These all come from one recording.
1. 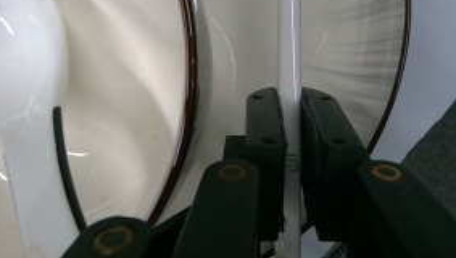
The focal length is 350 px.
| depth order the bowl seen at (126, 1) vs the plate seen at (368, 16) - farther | bowl |
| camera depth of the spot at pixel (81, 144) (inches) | 5.9 |
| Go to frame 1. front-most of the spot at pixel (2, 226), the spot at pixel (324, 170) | spot at pixel (324, 170) |
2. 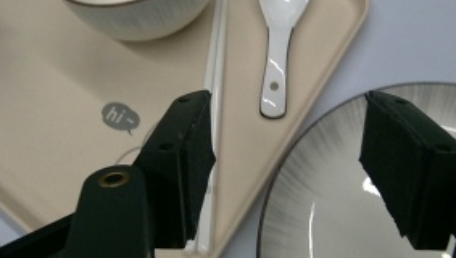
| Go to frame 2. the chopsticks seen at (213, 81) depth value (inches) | 9.7 |
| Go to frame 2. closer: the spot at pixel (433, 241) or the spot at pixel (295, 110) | spot at pixel (433, 241) |
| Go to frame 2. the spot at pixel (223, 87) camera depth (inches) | 9.6 |
